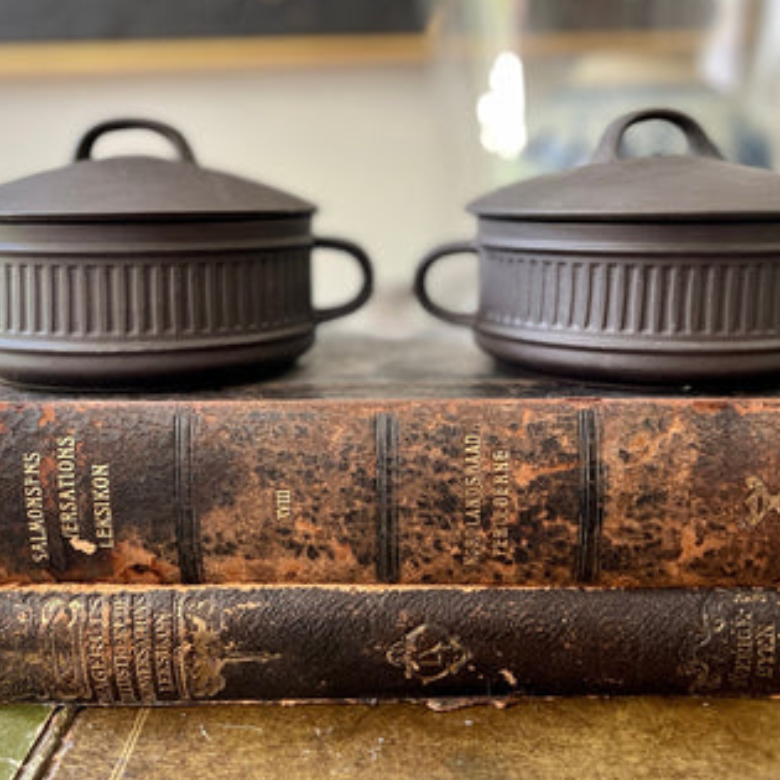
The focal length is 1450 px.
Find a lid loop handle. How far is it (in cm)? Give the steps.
Pixel: (645, 115)
Edge pixels: (600, 139), (704, 132)
Size in the image = √((704 − 600)² + (139 − 132)²) = 104 px
Physical size ≈ 3.2 cm
Depth = focal length × physical size / size in the image = 1450 × 3.2 / 104 = 44.6 cm
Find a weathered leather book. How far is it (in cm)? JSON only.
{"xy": [394, 484], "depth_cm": 41.2}
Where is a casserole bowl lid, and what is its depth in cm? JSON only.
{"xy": [662, 184], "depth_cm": 40.7}
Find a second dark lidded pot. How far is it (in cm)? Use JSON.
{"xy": [659, 268], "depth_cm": 40.6}
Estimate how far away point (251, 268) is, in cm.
42.9
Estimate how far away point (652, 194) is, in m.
0.404
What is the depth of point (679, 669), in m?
0.413
